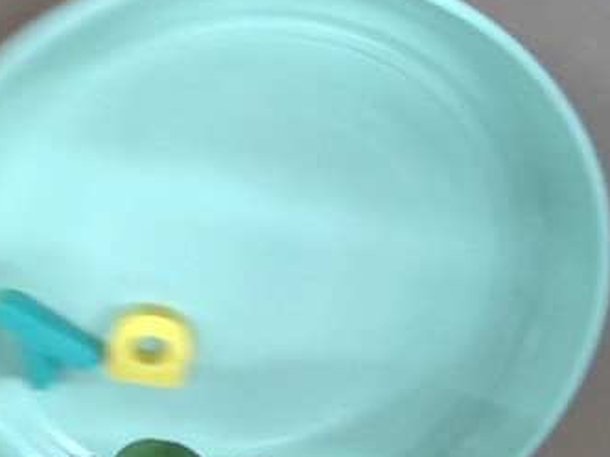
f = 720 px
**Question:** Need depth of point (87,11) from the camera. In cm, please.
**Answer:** 15.6 cm from the camera.

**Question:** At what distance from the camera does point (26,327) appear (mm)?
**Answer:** It's about 199 mm away.

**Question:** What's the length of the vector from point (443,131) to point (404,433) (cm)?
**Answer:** Somewhere around 10.5 cm.

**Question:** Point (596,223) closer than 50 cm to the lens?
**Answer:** Yes.

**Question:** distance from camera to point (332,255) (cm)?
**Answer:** Depth: 21.7 cm.

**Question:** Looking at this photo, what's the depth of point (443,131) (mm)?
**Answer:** Somewhere near 202 mm.

